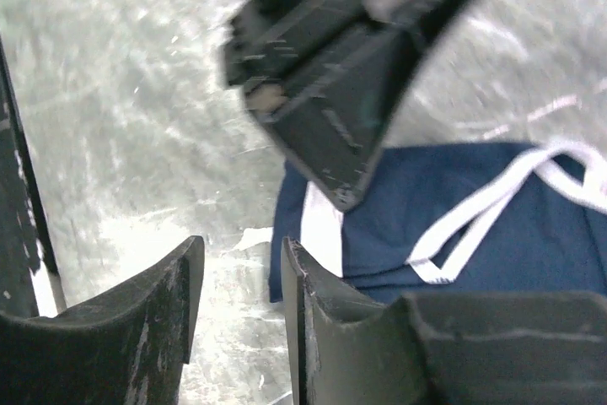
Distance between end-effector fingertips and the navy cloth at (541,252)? 6.0 inches
